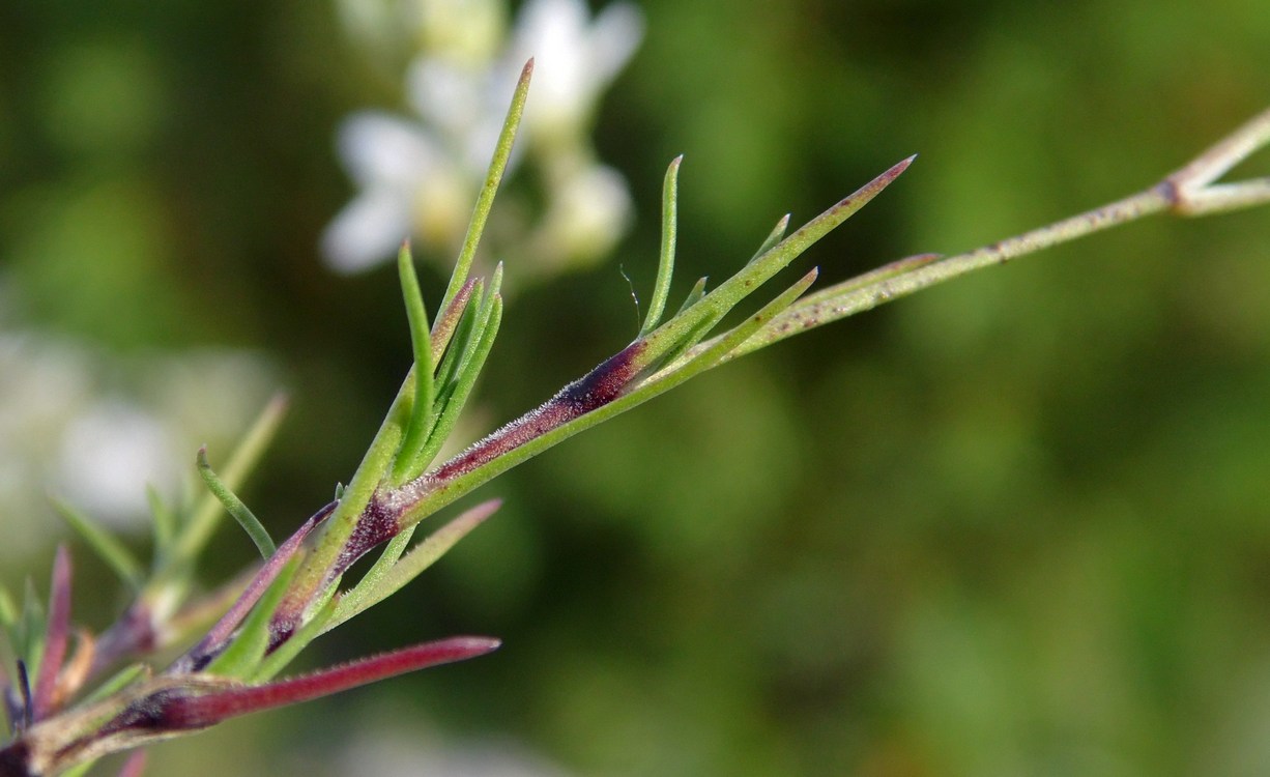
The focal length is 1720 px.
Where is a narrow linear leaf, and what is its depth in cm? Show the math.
Pixel: (583, 423)
Opposite edges: (400, 522), (812, 278)
Span in the image = √((812 - 400)² + (522 - 278)²) = 479 px
Physical span ≈ 2.0 cm
Depth = focal length · physical span / span in the image = 1720 · 2.0 / 479 = 7.2 cm
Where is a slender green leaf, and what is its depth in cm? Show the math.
Pixel: (489, 184)
Opposite edges: (443, 306), (532, 60)
Span in the image = √((532 - 443)² + (306 - 60)²) = 262 px
Physical span ≈ 1.1 cm
Depth = focal length · physical span / span in the image = 1720 · 1.1 / 262 = 7.2 cm
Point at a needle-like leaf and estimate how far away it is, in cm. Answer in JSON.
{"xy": [235, 507], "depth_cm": 7.4}
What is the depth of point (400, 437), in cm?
7.2
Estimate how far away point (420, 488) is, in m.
0.07
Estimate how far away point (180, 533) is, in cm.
10.5
